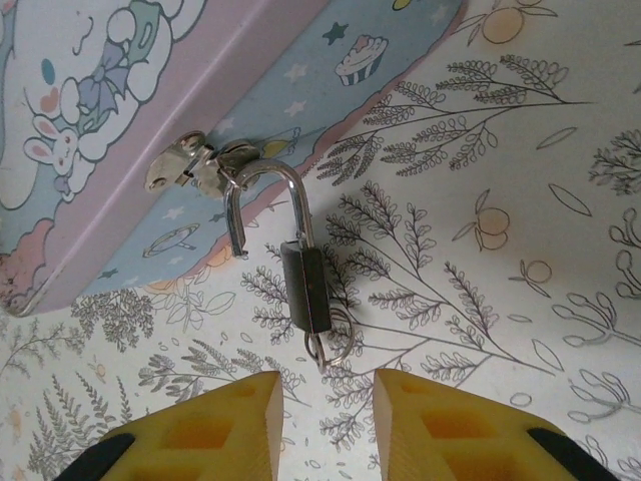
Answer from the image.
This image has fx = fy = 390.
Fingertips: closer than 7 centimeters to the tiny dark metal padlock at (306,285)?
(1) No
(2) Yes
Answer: (2)
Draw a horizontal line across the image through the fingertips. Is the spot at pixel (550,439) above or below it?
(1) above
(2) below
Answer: (2)
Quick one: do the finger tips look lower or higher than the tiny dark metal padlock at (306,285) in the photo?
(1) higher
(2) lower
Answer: (2)
